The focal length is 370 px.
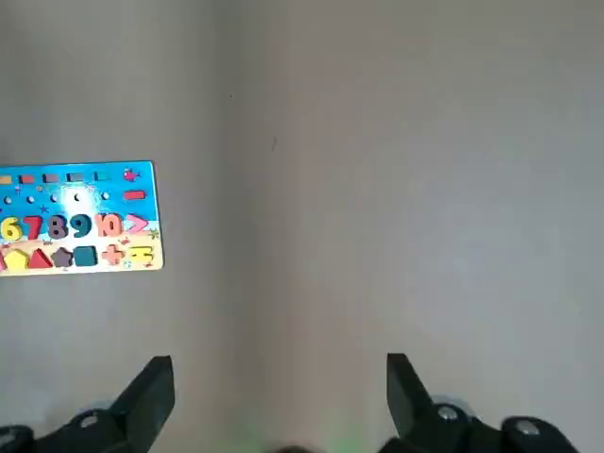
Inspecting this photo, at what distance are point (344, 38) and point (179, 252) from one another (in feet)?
1.408

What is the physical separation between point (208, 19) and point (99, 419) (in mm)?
586

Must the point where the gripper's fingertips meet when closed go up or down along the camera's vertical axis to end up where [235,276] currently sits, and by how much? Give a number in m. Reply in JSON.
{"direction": "down", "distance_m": 0.028}

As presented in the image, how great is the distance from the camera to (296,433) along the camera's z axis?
67.0cm

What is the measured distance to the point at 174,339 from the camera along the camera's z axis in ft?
2.086

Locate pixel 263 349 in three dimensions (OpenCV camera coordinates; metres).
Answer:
(-0.069, 0.213, 0.640)

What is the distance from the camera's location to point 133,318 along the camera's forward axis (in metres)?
0.628

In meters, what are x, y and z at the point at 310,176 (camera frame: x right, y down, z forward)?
(0.011, -0.084, 0.589)

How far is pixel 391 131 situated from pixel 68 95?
508 millimetres

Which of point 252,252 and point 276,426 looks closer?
point 252,252

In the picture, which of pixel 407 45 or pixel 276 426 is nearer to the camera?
pixel 407 45

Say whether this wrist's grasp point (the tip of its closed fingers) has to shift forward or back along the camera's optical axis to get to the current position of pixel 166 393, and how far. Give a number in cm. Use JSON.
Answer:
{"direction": "back", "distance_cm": 2.2}

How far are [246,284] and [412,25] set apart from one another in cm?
48.5

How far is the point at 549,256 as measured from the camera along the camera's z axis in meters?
0.615

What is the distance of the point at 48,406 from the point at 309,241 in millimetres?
560

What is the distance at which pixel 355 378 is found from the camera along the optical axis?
0.652 meters

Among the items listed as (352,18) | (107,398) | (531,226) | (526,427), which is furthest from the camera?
(107,398)

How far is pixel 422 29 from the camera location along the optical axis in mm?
551

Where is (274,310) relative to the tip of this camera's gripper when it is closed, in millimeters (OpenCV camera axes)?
(-41, 88, 472)

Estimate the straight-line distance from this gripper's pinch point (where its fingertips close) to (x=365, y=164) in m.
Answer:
0.471

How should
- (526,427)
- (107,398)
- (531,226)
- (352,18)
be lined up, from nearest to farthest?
(526,427) < (352,18) < (531,226) < (107,398)

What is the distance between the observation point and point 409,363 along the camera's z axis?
0.411 ft

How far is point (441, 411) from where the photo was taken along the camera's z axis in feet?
0.319

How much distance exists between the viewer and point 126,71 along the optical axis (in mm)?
558

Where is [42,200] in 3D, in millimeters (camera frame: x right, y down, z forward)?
(-422, -45, 588)

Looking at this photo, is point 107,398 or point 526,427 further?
point 107,398

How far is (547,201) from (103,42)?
748 millimetres
